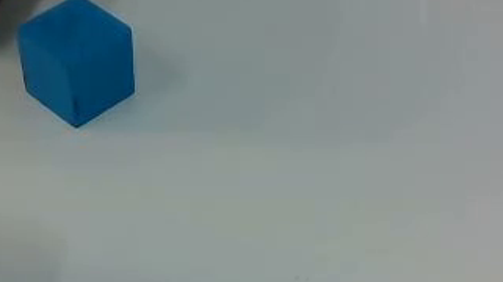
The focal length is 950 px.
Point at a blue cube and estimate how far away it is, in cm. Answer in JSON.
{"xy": [75, 47], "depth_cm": 54.3}
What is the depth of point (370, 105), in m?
0.58
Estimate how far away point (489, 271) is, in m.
0.49
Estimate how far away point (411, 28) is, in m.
0.63
